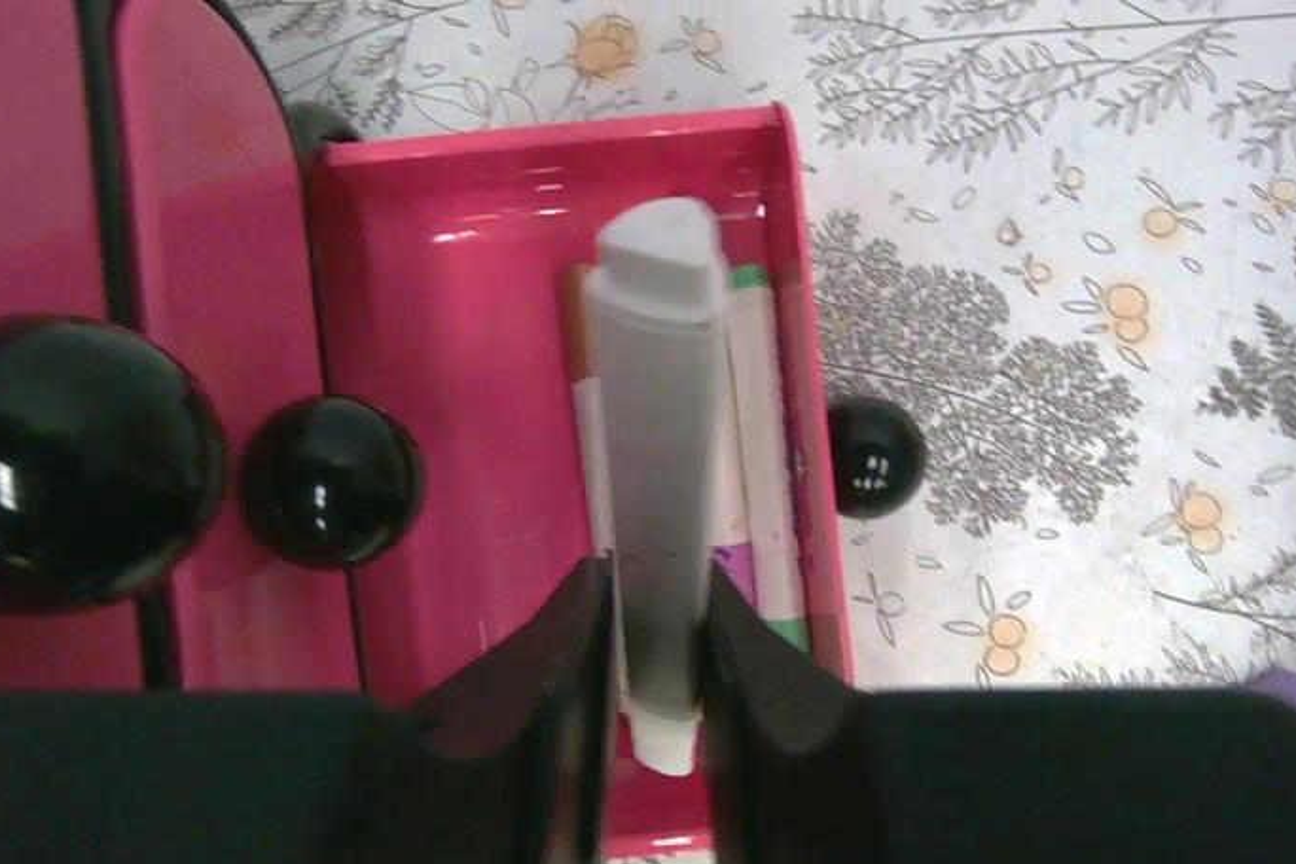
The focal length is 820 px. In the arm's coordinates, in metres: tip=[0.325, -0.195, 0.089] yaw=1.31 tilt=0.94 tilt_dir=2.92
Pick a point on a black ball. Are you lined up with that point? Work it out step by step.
Black ball: pixel (38, 431)
Spot straight below the gripper: (653, 566)
Offset right in the picture ≈ -0.051 m
Offset up in the picture ≈ 0.016 m
Picture right, in the arm's axes = (cos(yaw), sin(yaw)) = (cos(1.31), sin(1.31)) = (0.258, 0.966)
Picture up, in the arm's axes = (-sin(yaw), cos(yaw)) = (-0.966, 0.258)
Move = offset right × picture right + offset up × picture up = -0.051 × (0.258, 0.966) + 0.016 × (-0.966, 0.258) = (-0.029, -0.045) m
Target = tip + move = (0.325, -0.195) + (-0.029, -0.045) = (0.296, -0.240) m
Distance to move = √((-0.029)² + (-0.045)²) = 0.054 m
Lined up (within 0.02 m)? 0.054 ≥ 0.02, so no
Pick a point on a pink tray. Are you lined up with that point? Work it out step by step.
Pink tray: pixel (451, 216)
Spot straight below the gripper: (653, 566)
Offset right in the picture ≈ -0.060 m
Offset up in the picture ≈ 0.090 m
Picture right, in the arm's axes = (cos(yaw), sin(yaw)) = (cos(1.31), sin(1.31)) = (0.258, 0.966)
Picture up, in the arm's axes = (-sin(yaw), cos(yaw)) = (-0.966, 0.258)
Move = offset right × picture right + offset up × picture up = -0.060 × (0.258, 0.966) + 0.090 × (-0.966, 0.258) = (-0.102, -0.035) m
Target = tip + move = (0.325, -0.195) + (-0.102, -0.035) = (0.223, -0.230) m
Distance to move = √((-0.102)² + (-0.035)²) = 0.108 m
Lined up (within 0.02 m)? 0.108 ≥ 0.02, so no
